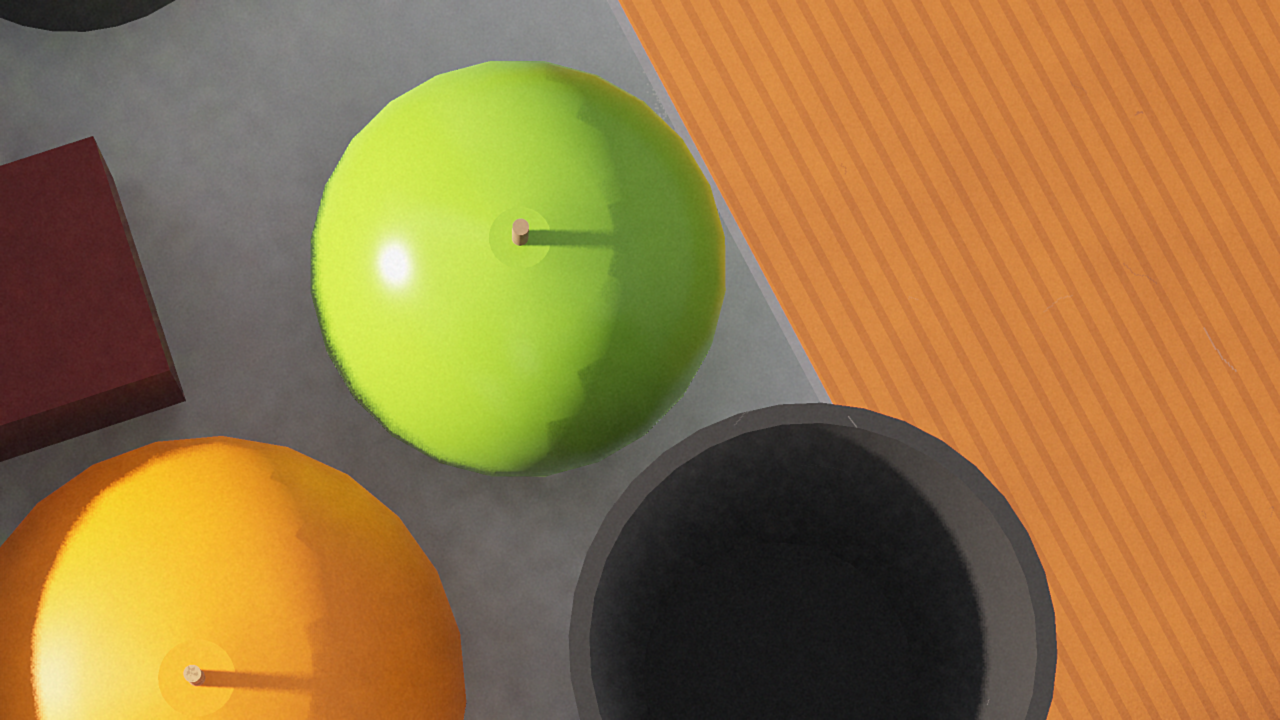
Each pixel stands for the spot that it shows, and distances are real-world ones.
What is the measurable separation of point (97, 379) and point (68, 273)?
0.017 m

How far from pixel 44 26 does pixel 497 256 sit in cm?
10.5

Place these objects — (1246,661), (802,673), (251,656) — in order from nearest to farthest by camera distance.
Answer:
(251,656)
(802,673)
(1246,661)

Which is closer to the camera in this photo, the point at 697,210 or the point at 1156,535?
the point at 697,210

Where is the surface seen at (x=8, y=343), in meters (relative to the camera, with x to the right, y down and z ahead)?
(-0.098, -0.003, 0.675)

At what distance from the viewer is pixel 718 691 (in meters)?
0.706

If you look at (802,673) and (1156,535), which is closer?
(802,673)

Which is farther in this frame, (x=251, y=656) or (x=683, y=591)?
(x=683, y=591)

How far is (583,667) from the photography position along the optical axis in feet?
2.071

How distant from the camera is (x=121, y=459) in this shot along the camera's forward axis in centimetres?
66.4

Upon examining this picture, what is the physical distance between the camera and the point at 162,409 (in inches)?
28.07

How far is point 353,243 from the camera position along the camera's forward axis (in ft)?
2.188

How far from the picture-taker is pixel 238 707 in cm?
63.5

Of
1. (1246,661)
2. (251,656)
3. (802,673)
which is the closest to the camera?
(251,656)

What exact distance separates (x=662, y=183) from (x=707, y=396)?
0.059 metres

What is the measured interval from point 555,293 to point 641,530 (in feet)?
0.127

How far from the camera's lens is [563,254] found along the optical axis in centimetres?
65.8

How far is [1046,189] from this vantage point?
159.2 cm

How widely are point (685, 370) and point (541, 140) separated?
0.143 ft

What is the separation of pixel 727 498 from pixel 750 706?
49 mm

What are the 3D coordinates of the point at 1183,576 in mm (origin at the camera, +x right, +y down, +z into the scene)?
(196, 78, 1575)

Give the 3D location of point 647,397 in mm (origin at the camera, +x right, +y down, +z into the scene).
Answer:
(1, 6, 672)

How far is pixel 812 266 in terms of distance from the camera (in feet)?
5.200
